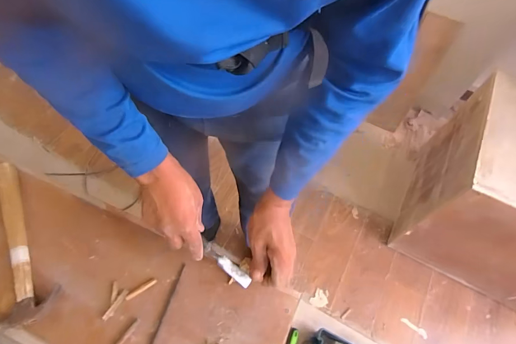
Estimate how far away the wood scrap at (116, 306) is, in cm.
50.6
